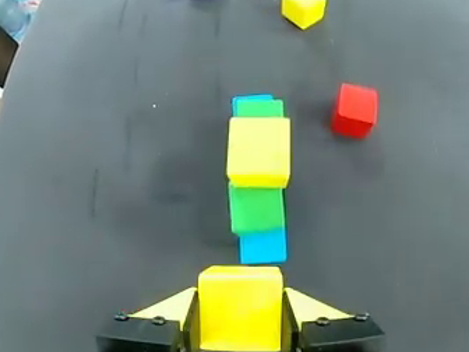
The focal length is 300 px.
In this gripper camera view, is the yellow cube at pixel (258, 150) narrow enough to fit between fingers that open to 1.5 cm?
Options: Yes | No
No
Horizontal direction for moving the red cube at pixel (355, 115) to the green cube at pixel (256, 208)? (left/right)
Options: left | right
left
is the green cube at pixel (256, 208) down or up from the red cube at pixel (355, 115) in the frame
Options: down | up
down
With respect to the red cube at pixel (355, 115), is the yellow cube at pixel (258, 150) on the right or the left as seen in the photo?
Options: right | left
left
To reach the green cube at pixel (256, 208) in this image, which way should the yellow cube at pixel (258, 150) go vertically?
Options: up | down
down
